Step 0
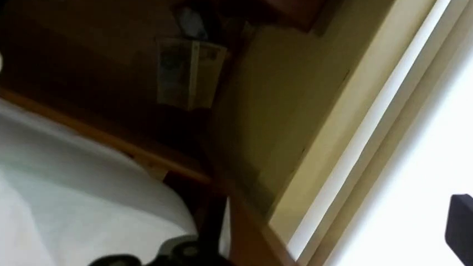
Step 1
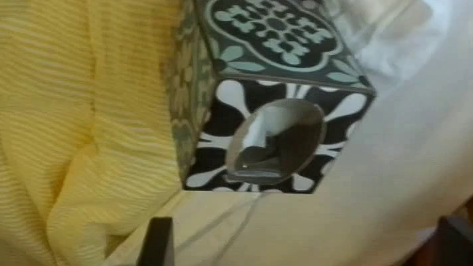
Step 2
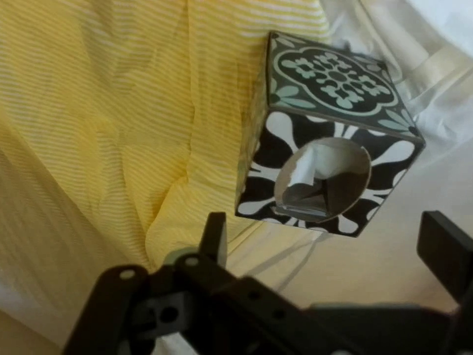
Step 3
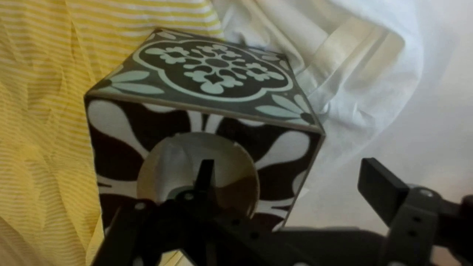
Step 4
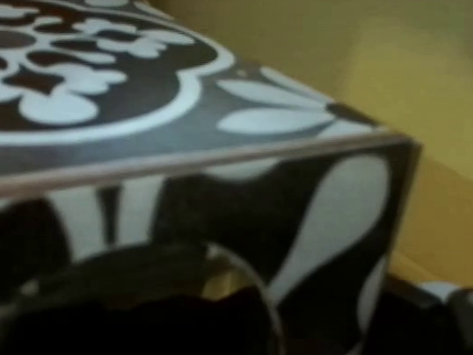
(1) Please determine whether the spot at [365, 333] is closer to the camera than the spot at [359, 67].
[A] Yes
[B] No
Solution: A
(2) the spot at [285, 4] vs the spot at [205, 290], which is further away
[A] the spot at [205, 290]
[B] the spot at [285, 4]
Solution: B
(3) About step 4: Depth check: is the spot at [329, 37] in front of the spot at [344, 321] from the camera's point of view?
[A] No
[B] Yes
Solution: A
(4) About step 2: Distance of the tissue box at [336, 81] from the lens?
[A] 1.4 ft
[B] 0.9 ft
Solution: B
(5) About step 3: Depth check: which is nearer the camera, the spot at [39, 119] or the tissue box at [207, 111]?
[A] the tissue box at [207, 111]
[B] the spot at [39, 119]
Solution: A
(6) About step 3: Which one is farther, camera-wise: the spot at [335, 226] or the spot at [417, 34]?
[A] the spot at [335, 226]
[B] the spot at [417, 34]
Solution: A
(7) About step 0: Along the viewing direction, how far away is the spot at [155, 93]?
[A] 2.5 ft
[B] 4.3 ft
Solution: B
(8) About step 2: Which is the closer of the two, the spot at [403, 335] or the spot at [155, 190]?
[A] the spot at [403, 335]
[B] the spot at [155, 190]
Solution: A
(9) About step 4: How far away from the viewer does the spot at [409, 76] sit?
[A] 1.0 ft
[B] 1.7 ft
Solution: A
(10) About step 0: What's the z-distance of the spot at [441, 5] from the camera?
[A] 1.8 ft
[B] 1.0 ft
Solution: A
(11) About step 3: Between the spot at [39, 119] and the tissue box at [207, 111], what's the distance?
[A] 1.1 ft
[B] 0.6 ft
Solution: A
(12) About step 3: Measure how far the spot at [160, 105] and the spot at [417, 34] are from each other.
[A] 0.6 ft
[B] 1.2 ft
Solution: A
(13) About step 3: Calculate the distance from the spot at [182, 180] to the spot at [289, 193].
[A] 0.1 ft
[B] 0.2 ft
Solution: B
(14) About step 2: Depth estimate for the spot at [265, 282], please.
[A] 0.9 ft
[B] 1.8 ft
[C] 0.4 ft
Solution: B
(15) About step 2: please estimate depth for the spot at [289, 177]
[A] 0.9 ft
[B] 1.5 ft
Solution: A
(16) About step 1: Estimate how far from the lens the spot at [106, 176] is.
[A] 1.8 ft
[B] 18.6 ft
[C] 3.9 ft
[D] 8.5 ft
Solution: A
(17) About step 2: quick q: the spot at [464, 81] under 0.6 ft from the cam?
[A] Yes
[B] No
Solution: B
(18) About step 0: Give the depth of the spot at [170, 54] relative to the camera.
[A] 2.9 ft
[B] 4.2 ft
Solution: B
